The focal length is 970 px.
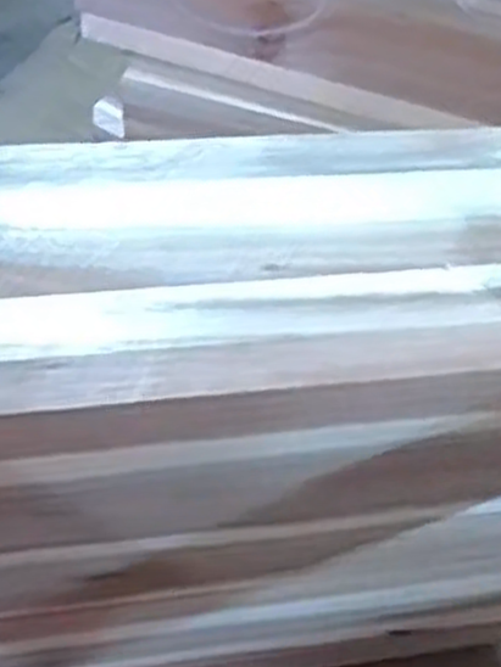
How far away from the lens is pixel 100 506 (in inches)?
13.41

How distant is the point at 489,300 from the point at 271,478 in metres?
0.10

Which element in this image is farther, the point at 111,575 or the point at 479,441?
the point at 111,575

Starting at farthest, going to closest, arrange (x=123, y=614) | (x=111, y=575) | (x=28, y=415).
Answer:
(x=123, y=614) → (x=111, y=575) → (x=28, y=415)

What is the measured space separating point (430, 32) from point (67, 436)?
0.34 m

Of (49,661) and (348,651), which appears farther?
(348,651)

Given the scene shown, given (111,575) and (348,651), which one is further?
(348,651)

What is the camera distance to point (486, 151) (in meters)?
0.35

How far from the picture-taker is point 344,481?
0.36 metres

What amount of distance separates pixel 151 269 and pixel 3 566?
0.468 feet

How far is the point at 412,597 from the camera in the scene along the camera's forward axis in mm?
515

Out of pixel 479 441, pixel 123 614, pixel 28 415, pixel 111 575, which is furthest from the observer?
pixel 123 614

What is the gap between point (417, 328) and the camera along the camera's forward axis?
30.5cm

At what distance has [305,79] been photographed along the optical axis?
0.56 metres

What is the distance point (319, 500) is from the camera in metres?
0.37

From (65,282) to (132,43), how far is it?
12.69 inches

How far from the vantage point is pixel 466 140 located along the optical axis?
0.35 m

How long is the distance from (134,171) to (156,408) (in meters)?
0.09

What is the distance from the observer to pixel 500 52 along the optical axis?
514mm

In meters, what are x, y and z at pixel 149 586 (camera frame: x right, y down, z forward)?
(-0.044, 0.110, 0.422)

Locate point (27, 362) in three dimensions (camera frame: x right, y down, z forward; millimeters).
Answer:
(-64, 8, 279)

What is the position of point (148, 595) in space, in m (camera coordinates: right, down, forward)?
(-0.046, 0.118, 0.435)

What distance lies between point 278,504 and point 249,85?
29.0 centimetres
